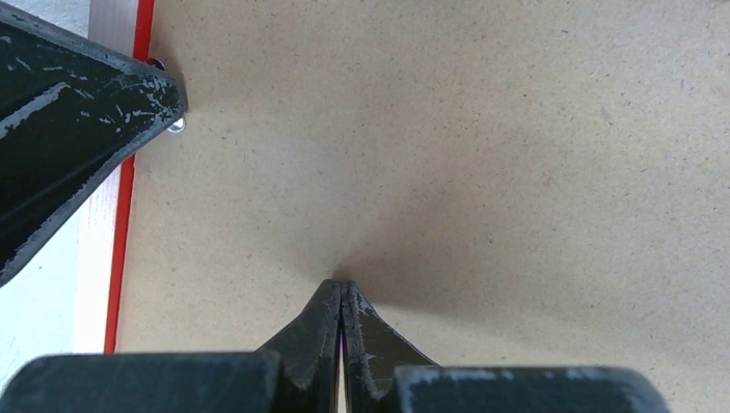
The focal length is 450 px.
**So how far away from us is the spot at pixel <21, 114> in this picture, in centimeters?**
9.3 centimeters

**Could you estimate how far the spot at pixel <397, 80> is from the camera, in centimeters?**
12.0 centimeters

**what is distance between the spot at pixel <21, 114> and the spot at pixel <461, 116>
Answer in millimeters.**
103 millimeters

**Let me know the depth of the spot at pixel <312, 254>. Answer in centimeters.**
14.9 centimeters

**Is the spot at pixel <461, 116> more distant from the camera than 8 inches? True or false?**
false

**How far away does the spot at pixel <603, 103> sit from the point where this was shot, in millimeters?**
111 millimeters

